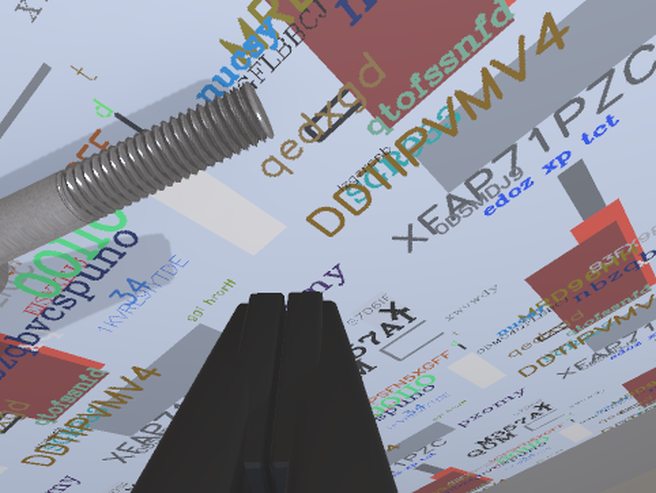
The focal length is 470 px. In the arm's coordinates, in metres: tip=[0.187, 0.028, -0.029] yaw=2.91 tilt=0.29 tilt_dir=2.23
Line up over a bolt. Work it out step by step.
Bolt: pixel (116, 180)
Spot straight below the gripper: (262, 198)
Error right in the image ≈ -0.027 m
Error up in the image ≈ 0.022 m
Image right, in the arm's axes = (cos(yaw), sin(yaw)) = (cos(2.91), sin(2.91)) = (-0.973, 0.230)
Image up, in the arm's axes = (-sin(yaw), cos(yaw)) = (-0.230, -0.973)
Move = error right · image right + error up · image up = -0.027 · (-0.973, 0.230) + 0.022 · (-0.230, -0.973) = (0.021, -0.028) m
New position = tip + move = (0.187, 0.028) + (0.021, -0.028) = (0.208, 0.000) m
Distance to move = √(0.021² + (-0.028)²) = 0.035 m
Already lined up (within 0.02 m)? 0.035 ≥ 0.02, so no
